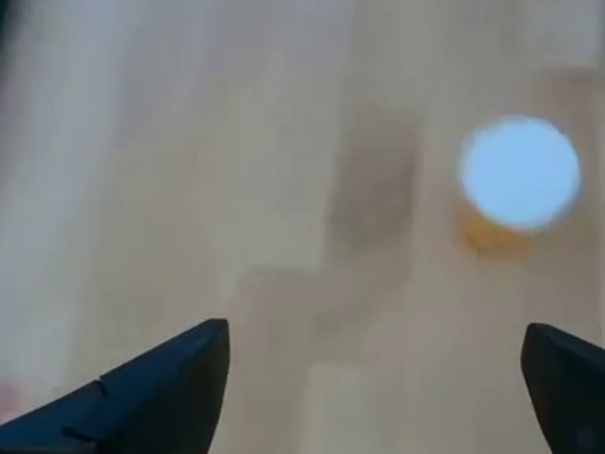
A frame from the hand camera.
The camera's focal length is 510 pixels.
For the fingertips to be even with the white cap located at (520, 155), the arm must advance 4.1 in.
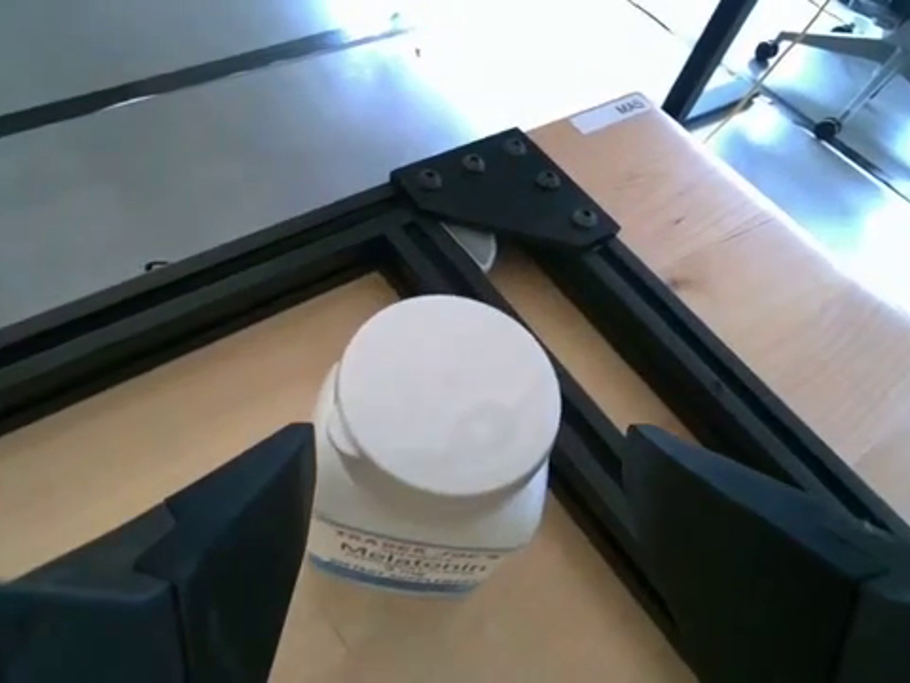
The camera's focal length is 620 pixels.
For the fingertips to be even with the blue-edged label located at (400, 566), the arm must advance 0.5 in.
